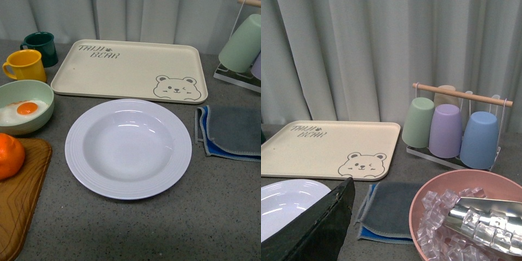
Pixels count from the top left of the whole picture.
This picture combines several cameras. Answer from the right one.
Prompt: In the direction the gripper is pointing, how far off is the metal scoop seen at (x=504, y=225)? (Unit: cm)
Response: 12.6 cm

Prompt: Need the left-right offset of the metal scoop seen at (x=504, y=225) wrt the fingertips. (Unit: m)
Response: 0.108 m right

